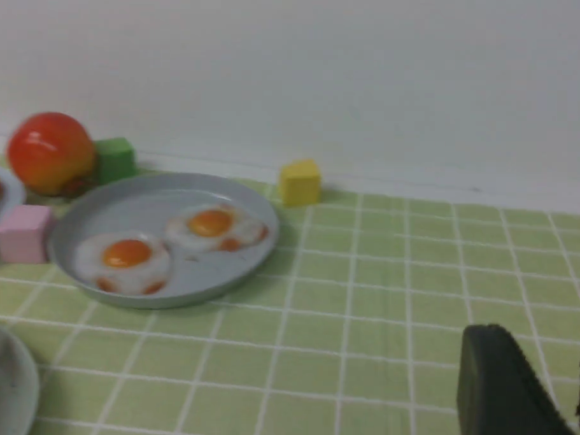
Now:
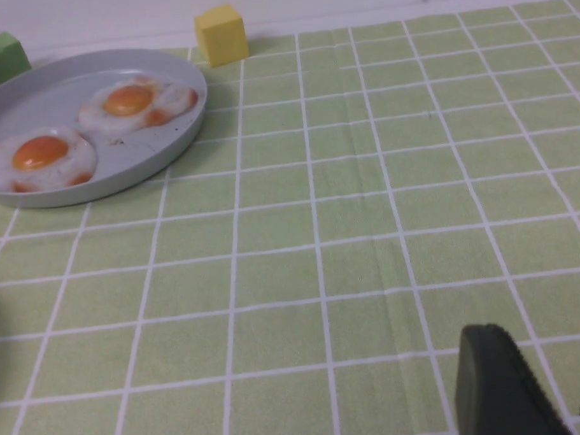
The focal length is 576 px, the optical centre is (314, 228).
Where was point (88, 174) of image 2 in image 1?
[162, 284]
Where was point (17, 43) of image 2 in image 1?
[130, 151]
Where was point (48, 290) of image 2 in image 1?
[105, 384]
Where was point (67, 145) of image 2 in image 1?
[150, 252]
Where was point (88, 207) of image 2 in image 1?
[155, 314]
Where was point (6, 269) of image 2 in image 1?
[76, 355]
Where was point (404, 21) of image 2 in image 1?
[453, 205]
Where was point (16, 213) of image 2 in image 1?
[94, 304]
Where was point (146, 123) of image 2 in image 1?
[219, 247]
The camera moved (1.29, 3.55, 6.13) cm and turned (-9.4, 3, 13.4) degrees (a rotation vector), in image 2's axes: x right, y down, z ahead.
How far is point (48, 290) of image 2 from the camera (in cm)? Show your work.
In image 1: (105, 384)
Lens distortion: small
Corrected for the turn = (105, 384) rotated by (9.4, -3, -13.4) degrees = (109, 335)
Parallax in x = 109 - 48 = 61 px
Pixels from centre = 109 - 314 = -205 px
Depth = (focal length × move right - pixels from centre × move ahead) / parallax = (576 × 1.29 - (-205) × 6.13) / 61 = (743.04 - (-1256.65)) / 61 = 1999.69 / 61 = 32.8 cm
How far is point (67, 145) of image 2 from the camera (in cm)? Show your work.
In image 1: (150, 252)
Lens distortion: small
Corrected for the turn = (150, 252) rotated by (9.4, -3, -13.4) degrees = (116, 199)
Parallax in y = 199 - 145 = 54 px
Pixels from centre = 199 - 228 = -29 px
Depth = (focal length × move down - pixels from centre × move ahead) / parallax = (576 × 3.55 - (-29) × 6.13) / 54 = (2044.8 - (-177.77)) / 54 = 2222.57 / 54 = 41.2 cm
